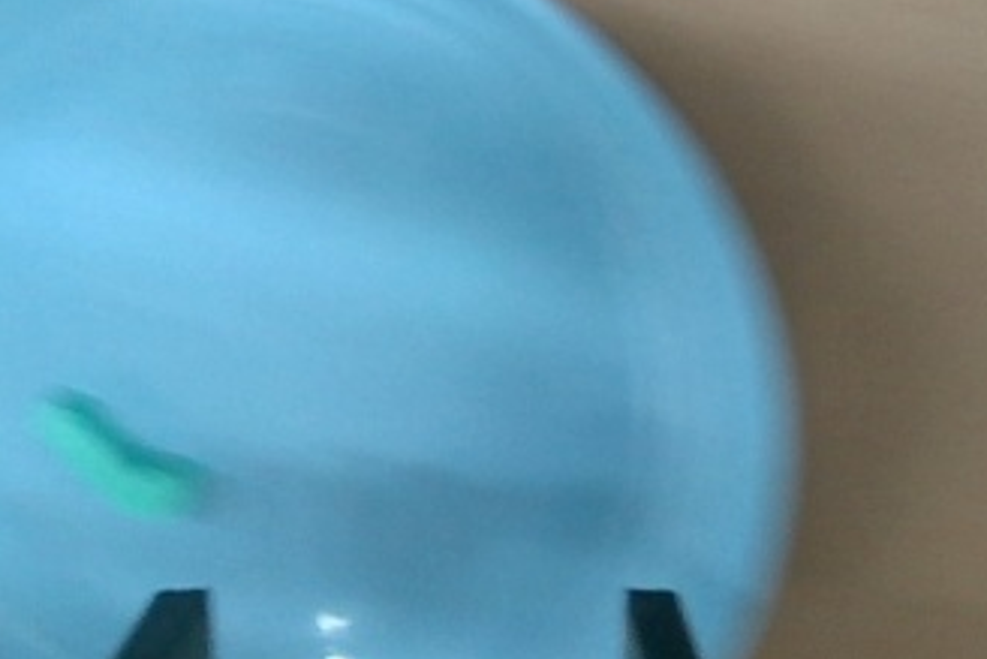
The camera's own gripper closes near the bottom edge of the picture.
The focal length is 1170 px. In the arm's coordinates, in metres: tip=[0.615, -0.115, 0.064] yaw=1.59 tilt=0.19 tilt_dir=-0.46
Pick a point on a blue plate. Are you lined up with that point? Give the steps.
Blue plate: pixel (194, 230)
Spot straight below the gripper: (461, 451)
Offset right in the image ≈ -0.049 m
Offset up in the image ≈ 0.043 m
Image right, in the arm's axes = (cos(yaw), sin(yaw)) = (cos(1.59), sin(1.59)) = (-0.019, 1.000)
Image up, in the arm's axes = (-sin(yaw), cos(yaw)) = (-1.000, -0.019)
Move = offset right × image right + offset up × image up = -0.049 × (-0.019, 1.000) + 0.043 × (-1.000, -0.019) = (-0.042, -0.050) m
New position = tip + move = (0.615, -0.115) + (-0.042, -0.050) = (0.573, -0.165) m
Distance to move = √((-0.042)² + (-0.050)²) = 0.065 m
Lined up (within 0.02 m)? 0.065 ≥ 0.02, so no
